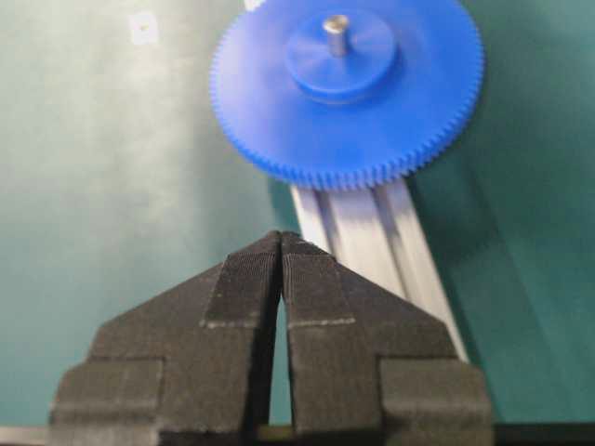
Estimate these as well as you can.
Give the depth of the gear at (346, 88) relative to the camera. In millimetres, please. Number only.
303

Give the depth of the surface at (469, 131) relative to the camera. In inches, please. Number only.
13.7

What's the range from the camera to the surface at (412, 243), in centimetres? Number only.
29.5

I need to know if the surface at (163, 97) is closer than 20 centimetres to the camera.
No

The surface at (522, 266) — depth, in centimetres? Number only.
30.6

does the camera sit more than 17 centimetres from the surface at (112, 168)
Yes

